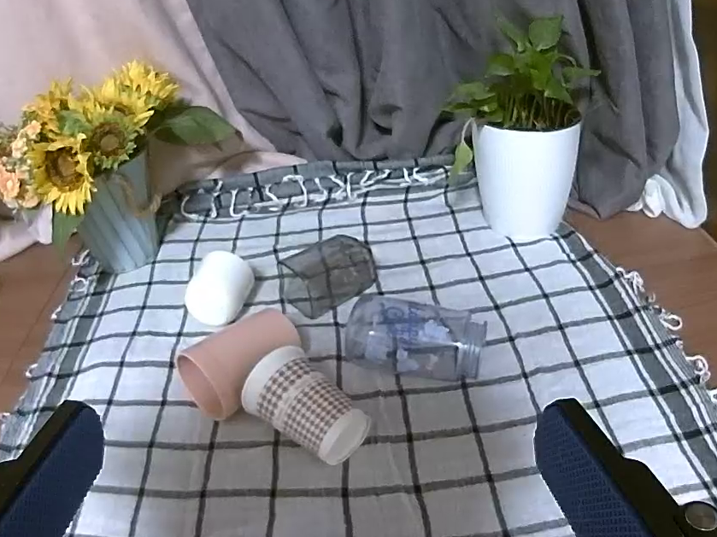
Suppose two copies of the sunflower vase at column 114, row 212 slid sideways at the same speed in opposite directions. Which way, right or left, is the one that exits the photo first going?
left

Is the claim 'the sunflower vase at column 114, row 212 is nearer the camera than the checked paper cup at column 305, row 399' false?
yes

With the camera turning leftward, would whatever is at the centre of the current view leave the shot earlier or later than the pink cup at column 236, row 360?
earlier

